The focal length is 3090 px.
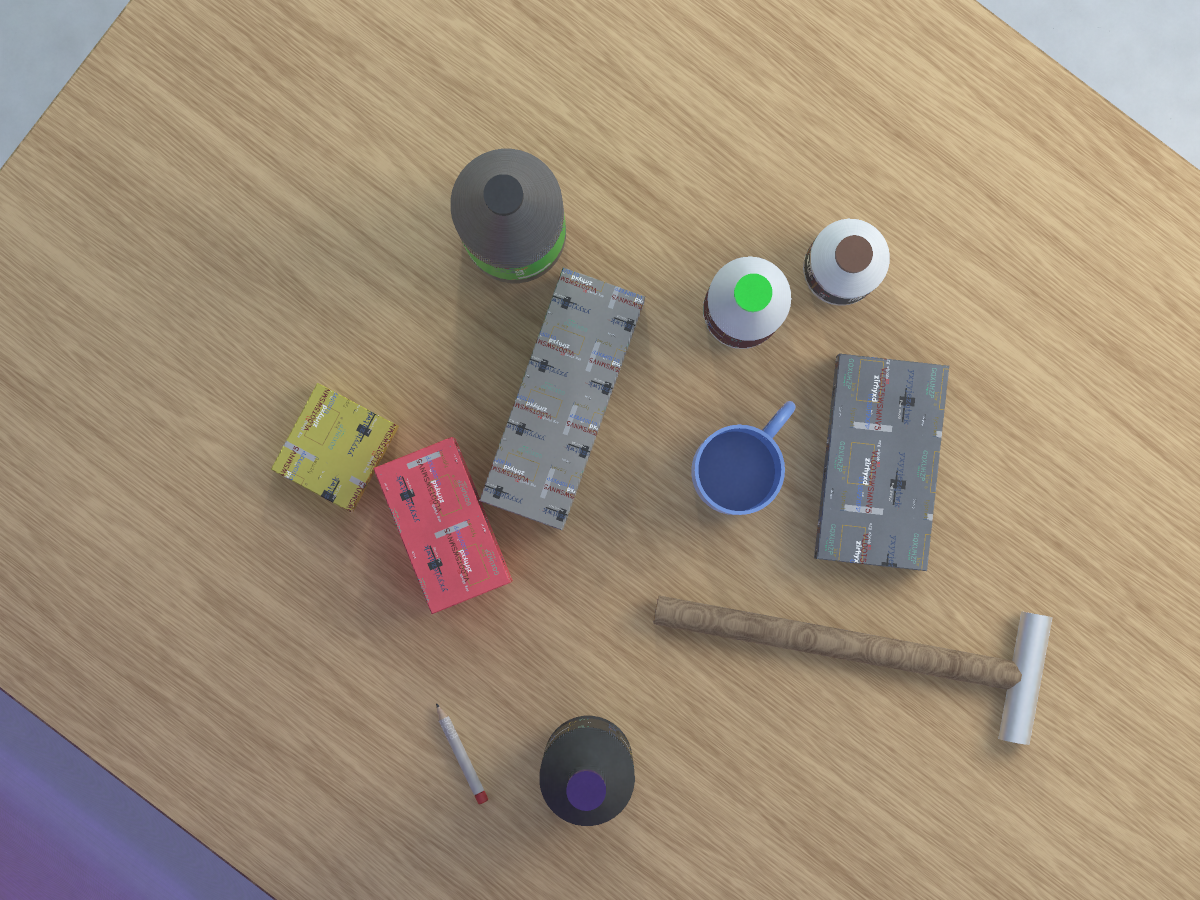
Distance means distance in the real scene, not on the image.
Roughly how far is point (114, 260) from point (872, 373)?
0.654 metres

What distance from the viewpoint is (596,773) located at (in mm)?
2343

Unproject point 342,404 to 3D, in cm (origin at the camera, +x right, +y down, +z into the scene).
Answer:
(-21.8, -3.9, 261.8)

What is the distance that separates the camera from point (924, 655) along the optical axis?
8.581 ft

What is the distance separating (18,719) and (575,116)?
764 millimetres

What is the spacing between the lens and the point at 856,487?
2605 mm

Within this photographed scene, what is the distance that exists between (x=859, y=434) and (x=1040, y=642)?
9.21 inches

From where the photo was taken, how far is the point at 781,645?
103.18 inches

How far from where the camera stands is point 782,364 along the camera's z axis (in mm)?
2646

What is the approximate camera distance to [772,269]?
8.190 feet

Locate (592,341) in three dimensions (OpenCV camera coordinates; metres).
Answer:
(-0.006, -0.090, 2.572)

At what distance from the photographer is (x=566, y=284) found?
257.3 cm

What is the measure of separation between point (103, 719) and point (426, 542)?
0.326 meters

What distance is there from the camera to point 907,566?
2.603 metres

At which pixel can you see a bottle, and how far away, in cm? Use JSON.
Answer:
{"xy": [587, 771], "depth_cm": 233.8}
